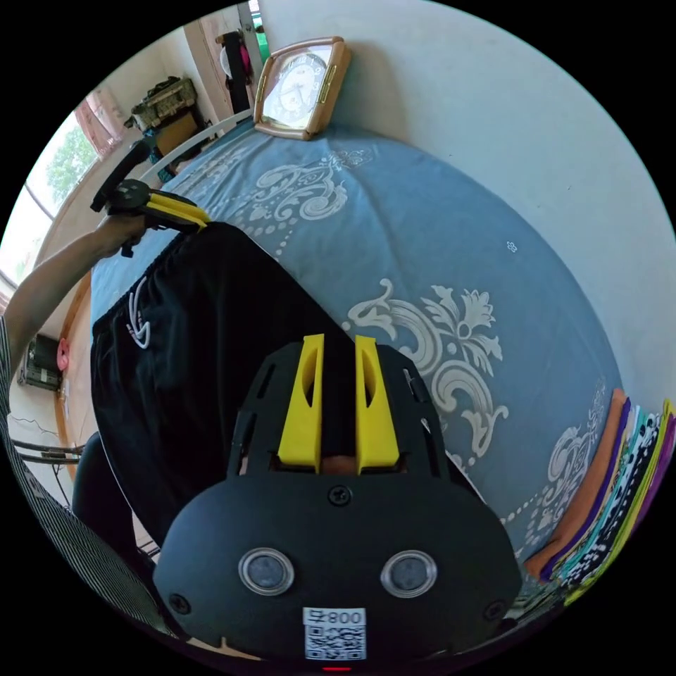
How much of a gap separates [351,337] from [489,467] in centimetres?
26.6

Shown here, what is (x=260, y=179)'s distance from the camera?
365 millimetres

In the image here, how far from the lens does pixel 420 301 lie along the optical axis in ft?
0.83

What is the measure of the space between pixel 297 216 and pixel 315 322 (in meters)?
0.22

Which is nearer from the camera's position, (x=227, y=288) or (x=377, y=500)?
(x=377, y=500)

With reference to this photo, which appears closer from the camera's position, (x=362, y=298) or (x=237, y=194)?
(x=362, y=298)

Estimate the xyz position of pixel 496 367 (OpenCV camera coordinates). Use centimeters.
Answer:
(21.4, 3.2, 22.3)

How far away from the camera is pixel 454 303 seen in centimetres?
24.9

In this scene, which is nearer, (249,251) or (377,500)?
(377,500)

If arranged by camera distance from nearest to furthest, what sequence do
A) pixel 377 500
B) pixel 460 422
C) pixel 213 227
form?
pixel 377 500 < pixel 460 422 < pixel 213 227

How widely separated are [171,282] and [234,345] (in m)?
0.21

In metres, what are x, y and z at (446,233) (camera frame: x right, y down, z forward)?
(0.179, -0.186, 0.277)

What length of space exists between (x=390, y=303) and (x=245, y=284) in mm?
207

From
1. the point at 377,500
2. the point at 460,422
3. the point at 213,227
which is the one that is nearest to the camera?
the point at 377,500

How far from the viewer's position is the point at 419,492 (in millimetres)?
45

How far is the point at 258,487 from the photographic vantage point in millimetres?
45

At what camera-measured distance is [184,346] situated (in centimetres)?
24.0

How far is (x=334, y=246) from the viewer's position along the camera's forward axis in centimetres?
28.7

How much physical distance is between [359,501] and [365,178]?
0.48 metres

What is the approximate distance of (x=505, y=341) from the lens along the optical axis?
22.9cm

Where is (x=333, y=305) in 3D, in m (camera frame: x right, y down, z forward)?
(-0.010, -0.052, 0.263)

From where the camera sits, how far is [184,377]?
0.747 ft

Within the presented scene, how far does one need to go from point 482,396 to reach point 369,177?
44.8cm
